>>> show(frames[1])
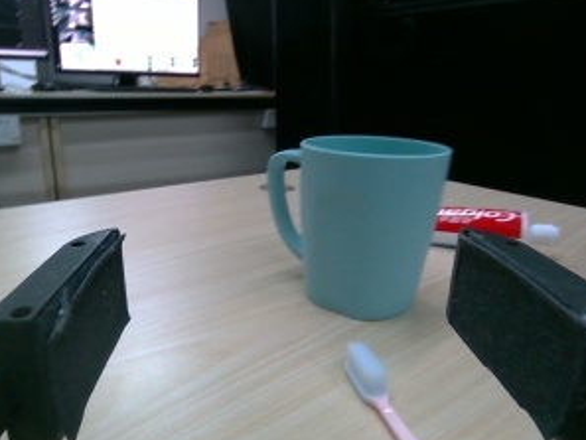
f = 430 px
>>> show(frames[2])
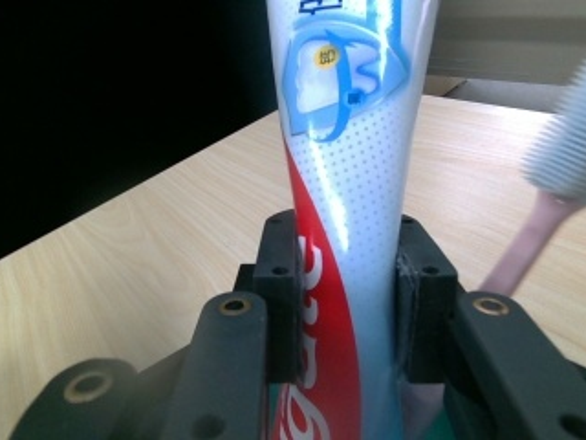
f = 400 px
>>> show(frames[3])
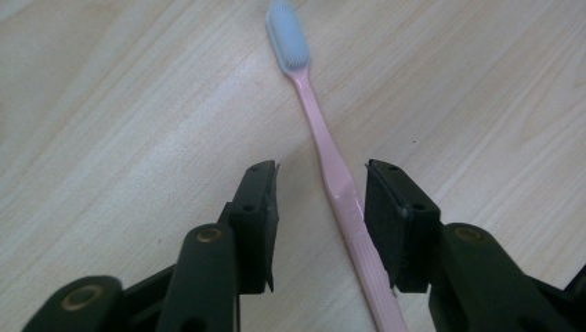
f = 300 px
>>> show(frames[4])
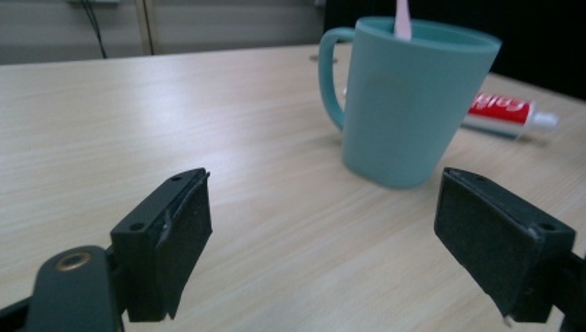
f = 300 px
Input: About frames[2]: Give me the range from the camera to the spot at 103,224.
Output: approximately 403 millimeters
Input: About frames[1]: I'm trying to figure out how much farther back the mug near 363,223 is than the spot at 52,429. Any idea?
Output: approximately 179 millimeters
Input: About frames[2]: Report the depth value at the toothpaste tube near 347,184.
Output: approximately 81 millimeters
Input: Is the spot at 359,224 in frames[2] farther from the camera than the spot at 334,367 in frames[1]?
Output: no
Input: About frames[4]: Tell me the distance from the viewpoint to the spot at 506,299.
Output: approximately 70 millimeters
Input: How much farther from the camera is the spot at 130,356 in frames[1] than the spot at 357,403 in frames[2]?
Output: 129 millimeters
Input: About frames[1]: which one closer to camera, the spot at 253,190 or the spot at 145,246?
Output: the spot at 145,246
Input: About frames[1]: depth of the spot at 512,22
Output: approximately 1190 millimeters
